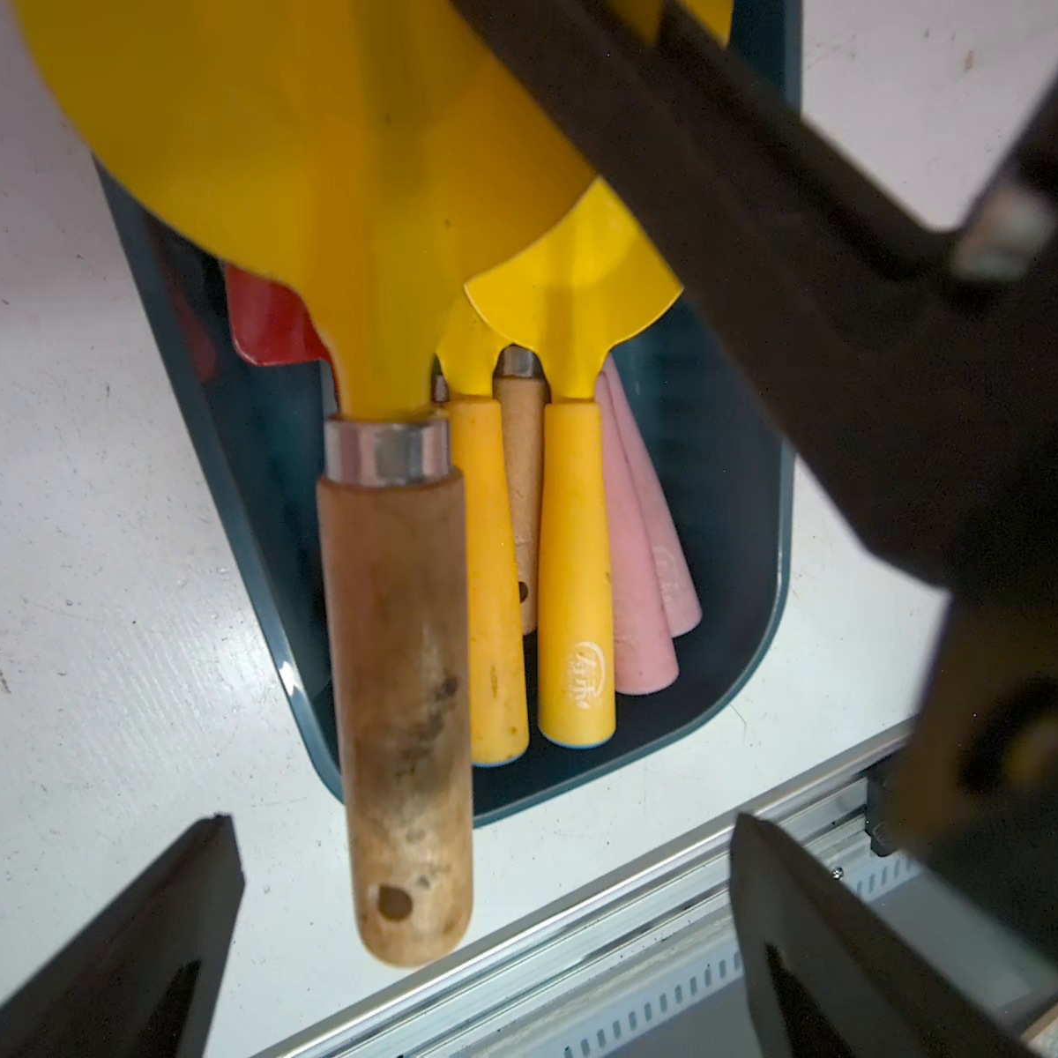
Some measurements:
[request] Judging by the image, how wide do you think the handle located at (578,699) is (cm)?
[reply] 2 cm.
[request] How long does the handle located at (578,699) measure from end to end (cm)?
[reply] 10 cm.
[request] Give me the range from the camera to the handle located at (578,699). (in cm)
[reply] 18 cm.
